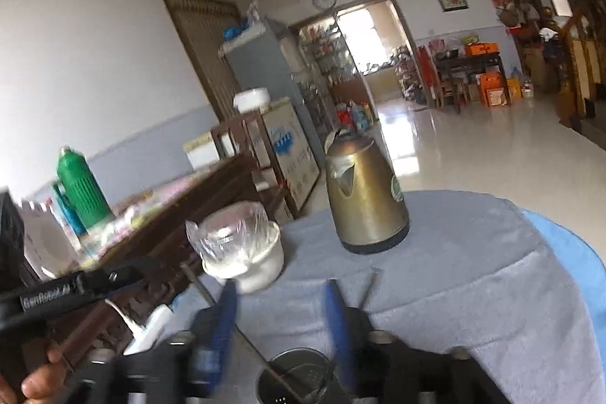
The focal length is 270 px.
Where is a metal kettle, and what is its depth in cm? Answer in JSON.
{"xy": [371, 218], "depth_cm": 49.3}
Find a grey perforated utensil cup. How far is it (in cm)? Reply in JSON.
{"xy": [302, 366], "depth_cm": 26.8}
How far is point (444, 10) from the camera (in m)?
2.79
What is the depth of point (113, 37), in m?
1.60
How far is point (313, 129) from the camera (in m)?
2.98
